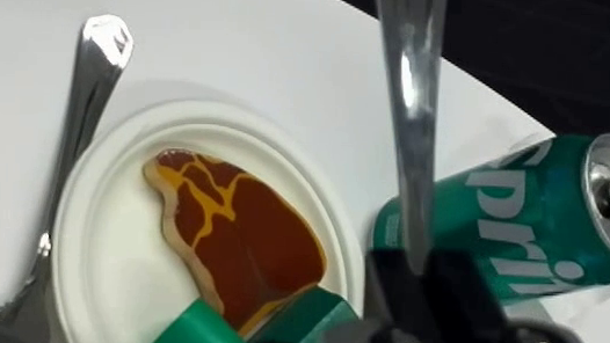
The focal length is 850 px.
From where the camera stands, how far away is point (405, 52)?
169 mm

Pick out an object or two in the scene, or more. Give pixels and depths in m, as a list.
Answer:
- silver spoon (413, 14): 0.169 m

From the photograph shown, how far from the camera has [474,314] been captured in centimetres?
14.2

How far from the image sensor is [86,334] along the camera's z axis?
0.30 metres

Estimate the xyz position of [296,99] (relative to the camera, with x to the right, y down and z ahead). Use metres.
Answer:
(-0.005, -0.035, 0.421)

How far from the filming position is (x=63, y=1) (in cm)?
35.2

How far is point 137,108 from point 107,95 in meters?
0.01

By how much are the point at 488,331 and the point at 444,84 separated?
37.6cm

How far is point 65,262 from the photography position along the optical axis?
305mm

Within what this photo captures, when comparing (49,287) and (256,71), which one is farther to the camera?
(256,71)

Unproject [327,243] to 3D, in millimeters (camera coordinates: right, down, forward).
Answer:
(10, 33, 387)

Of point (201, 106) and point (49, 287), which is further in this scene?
point (201, 106)

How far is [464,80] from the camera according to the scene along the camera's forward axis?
20.15 inches

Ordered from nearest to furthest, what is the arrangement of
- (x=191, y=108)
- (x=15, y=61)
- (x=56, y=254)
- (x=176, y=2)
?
(x=56, y=254), (x=15, y=61), (x=191, y=108), (x=176, y=2)

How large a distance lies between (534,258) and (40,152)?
0.667 ft

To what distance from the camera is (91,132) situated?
0.34m

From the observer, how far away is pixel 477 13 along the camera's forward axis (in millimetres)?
1884

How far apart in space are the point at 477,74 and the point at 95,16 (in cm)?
153.8
